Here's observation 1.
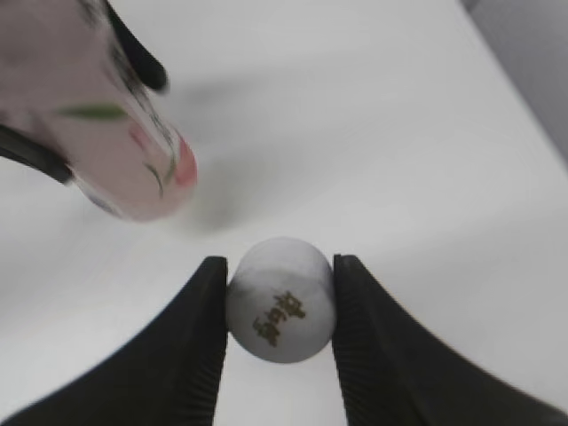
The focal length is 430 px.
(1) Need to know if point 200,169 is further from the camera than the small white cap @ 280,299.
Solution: yep
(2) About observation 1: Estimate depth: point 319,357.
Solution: Maybe 32.7 centimetres.
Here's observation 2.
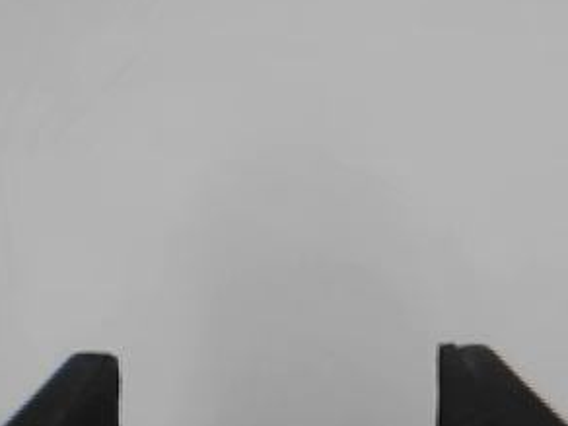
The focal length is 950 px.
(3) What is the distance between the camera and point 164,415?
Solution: Around 37.3 centimetres.
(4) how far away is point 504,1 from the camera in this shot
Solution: Roughly 53.0 centimetres.
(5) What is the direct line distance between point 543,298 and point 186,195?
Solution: ~16.6 centimetres
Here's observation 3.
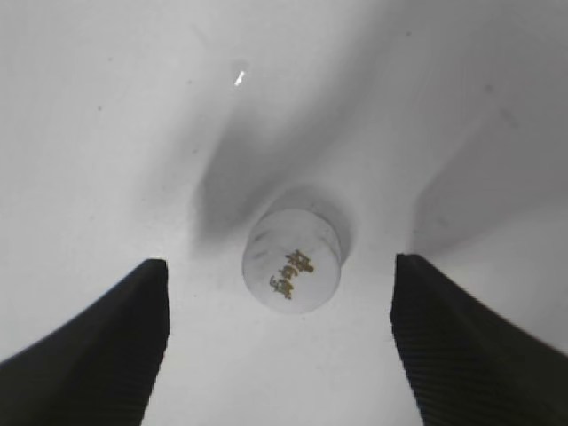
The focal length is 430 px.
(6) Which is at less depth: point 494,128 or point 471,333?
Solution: It looks like point 471,333 is nearer.
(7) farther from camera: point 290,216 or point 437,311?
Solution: Point 290,216 is further away.
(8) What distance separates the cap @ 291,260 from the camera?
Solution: Estimated at 12.3 centimetres.
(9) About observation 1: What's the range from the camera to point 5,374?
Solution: Roughly 31.4 centimetres.
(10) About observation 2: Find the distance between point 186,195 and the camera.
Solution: Roughly 43.8 centimetres.
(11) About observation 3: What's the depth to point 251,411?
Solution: Looks like 16.5 centimetres.
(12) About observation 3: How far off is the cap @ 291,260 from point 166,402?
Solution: Estimated: 9.1 centimetres.
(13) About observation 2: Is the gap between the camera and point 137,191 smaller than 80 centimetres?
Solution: yep
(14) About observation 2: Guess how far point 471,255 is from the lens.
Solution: 42.6 centimetres or so.
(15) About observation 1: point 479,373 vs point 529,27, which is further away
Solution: I'd go with point 529,27.
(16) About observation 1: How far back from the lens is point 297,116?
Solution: Estimated at 38.6 centimetres.
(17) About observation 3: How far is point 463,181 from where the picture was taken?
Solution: Close to 12.3 centimetres.
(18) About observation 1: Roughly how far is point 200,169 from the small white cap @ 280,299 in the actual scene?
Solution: Around 27.5 centimetres.
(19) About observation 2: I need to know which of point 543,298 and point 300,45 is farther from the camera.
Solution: That's point 300,45.
